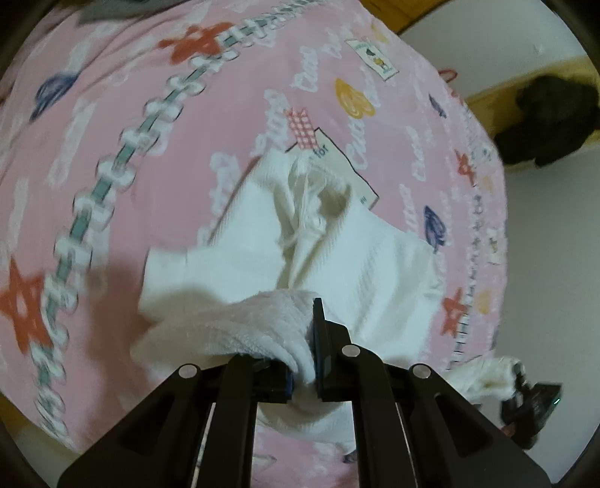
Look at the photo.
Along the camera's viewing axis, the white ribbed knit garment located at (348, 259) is 37.6 centimetres out.
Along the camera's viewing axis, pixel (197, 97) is 30.5 centimetres out.
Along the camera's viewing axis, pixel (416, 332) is 46.5 centimetres out.
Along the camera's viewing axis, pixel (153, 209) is 27.2 centimetres out.
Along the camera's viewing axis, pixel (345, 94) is 45.7 centimetres out.
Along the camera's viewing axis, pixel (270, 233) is 34.7 centimetres out.
